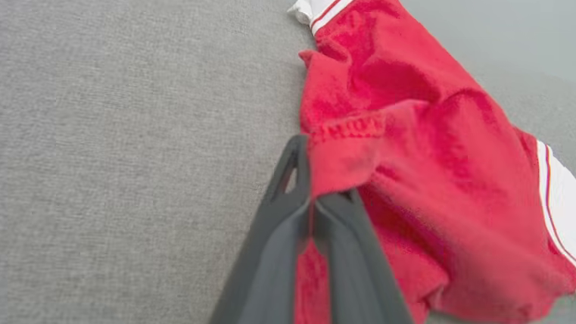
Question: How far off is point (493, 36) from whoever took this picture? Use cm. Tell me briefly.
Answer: Around 80.2 cm.

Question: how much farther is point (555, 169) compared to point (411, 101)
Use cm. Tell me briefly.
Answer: 7.3 cm, approximately.

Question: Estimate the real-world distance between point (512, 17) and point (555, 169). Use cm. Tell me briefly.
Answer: 57.8 cm or so.

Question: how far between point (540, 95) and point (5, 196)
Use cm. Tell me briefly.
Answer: Just about 55.5 cm.

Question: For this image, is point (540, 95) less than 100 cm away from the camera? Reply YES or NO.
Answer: YES

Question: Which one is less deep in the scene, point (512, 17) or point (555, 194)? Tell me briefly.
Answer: Point (555, 194) is nearer.

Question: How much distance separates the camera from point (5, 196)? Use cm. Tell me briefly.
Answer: It's about 18.7 cm away.

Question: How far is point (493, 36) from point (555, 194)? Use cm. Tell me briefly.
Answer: That's roughly 61.6 cm.

